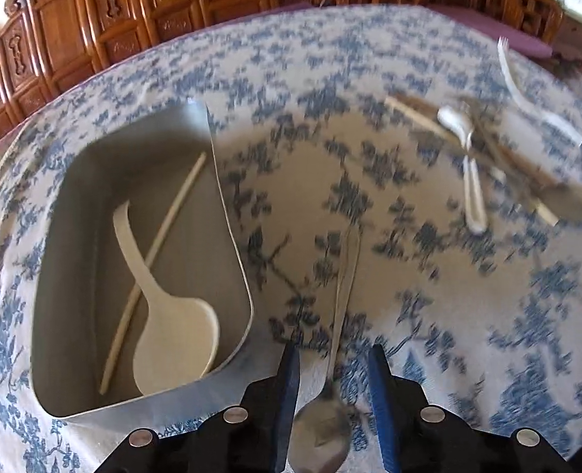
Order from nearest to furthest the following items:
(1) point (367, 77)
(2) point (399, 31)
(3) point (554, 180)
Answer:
(3) point (554, 180)
(1) point (367, 77)
(2) point (399, 31)

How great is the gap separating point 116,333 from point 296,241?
0.426 ft

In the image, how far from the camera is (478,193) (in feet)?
0.646

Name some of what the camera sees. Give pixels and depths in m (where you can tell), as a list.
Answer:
- grey tray (232, 234)
- blue-flowered tabletop (491, 317): 0.147 m
- white flat spoon (170, 322): 0.156 m
- metal spoon (323, 433): 0.119 m

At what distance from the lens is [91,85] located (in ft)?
1.690

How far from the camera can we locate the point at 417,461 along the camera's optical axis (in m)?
0.055

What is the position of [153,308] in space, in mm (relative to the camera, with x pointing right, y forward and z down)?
(-78, 164, 38)

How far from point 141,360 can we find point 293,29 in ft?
1.834

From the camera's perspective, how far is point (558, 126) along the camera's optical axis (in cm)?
25.9

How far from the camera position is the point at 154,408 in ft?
0.348

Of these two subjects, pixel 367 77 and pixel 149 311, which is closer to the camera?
pixel 149 311

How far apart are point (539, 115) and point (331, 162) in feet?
0.906

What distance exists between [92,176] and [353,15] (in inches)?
23.01

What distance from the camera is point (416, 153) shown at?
234 mm

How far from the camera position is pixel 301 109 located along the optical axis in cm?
29.1

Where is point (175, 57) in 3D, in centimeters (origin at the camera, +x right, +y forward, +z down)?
(-21.5, 48.2, -32.5)

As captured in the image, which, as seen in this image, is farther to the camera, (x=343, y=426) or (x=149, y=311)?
(x=149, y=311)

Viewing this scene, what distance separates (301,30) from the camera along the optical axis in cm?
47.5
